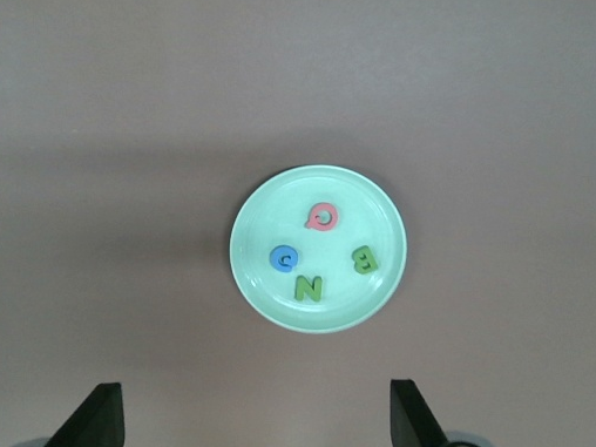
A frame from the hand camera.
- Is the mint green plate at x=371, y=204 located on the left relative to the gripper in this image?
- no
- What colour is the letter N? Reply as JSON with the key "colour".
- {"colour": "green"}
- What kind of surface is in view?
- It is a plain, smooth, greyish-brown surface.
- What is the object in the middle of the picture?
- A round plate with letters on it
